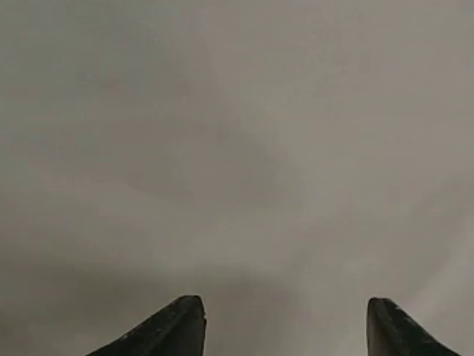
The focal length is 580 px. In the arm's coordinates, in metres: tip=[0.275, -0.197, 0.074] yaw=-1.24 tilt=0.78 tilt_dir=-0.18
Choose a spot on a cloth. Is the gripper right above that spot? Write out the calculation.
Cloth: at (284, 102)
Spot straight below the gripper: (228, 262)
Error right in the image ≈ 0.017 m
Error up in the image ≈ 0.052 m
Image right, in the arm's axes = (cos(yaw), sin(yaw)) = (cos(-1.24), sin(-1.24)) = (0.325, -0.946)
Image up, in the arm's axes = (-sin(yaw), cos(yaw)) = (0.946, 0.325)
Move = error right × image right + error up × image up = 0.017 × (0.325, -0.946) + 0.052 × (0.946, 0.325) = (0.055, 0.001) m
New position = tip + move = (0.275, -0.197) + (0.055, 0.001) = (0.330, -0.196) m
Length of the move = √(0.055² + 0.001²) = 0.055 m
Lined up (within 0.02 m)? 0.055 ≥ 0.02, so no
